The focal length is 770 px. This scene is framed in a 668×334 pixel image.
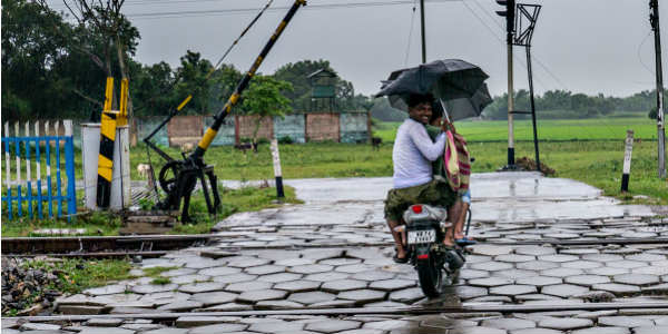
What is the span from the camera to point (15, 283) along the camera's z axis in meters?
6.77

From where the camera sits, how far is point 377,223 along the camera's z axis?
34.6 feet

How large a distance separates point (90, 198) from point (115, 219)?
1.74 ft

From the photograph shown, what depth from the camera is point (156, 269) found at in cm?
773

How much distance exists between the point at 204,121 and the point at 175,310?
3923 centimetres

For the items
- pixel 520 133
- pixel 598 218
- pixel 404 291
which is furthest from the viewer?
pixel 520 133

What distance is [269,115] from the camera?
1704 inches

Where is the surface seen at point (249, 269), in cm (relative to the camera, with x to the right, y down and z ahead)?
(-82, 101, 755)

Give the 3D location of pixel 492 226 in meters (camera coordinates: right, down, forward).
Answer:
(2.05, 0.77, 9.96)

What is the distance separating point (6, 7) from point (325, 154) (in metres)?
22.7

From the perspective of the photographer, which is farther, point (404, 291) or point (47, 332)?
point (404, 291)

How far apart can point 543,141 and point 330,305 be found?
38.1m

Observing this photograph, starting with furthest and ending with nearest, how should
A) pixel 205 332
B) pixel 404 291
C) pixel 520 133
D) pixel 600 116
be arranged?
pixel 600 116 > pixel 520 133 > pixel 404 291 > pixel 205 332

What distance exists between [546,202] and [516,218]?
2199 mm

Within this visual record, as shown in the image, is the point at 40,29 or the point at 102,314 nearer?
the point at 102,314

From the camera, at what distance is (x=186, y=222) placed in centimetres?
1108

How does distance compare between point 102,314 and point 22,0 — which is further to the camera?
point 22,0

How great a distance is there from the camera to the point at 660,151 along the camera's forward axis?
655 inches

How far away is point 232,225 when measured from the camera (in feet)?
35.4

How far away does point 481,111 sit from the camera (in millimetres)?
7844

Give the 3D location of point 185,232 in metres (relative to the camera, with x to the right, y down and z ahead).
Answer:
(-1.99, 0.87, 10.35)

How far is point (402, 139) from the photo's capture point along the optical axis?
20.4ft

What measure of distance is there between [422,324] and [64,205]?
9.76 meters
